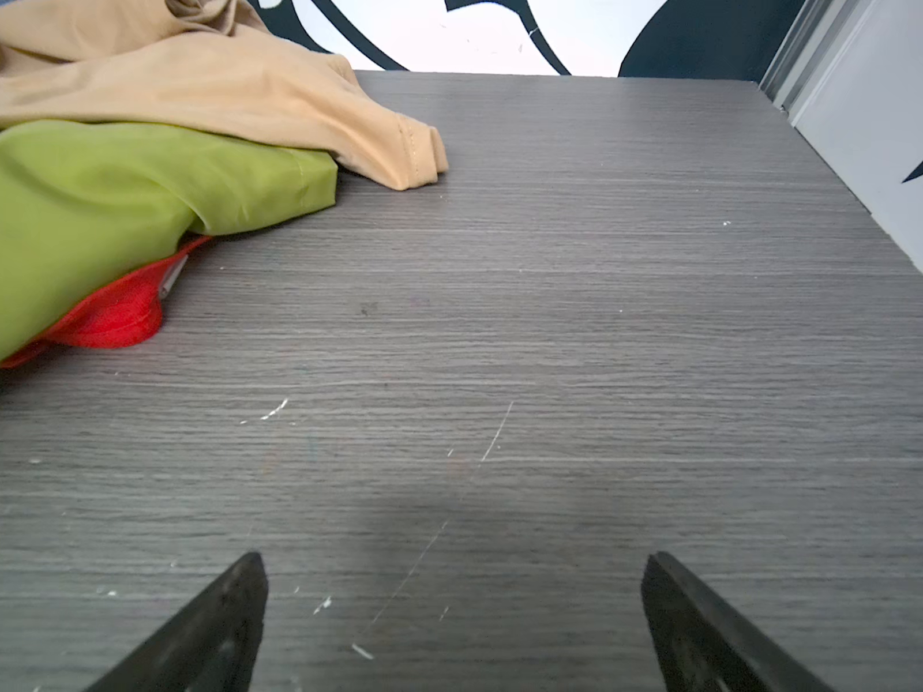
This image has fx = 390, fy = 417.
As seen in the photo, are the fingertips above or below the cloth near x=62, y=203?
Below
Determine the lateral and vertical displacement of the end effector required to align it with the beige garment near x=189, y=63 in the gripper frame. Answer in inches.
Left by 5.8 in, up by 4.9 in
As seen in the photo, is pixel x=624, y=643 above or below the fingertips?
Below
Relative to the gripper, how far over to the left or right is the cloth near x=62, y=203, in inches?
Left by 6.4 in
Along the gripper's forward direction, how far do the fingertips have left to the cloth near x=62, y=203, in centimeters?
About 10.9 cm
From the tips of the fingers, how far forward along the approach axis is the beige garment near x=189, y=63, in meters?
About 0.202 m
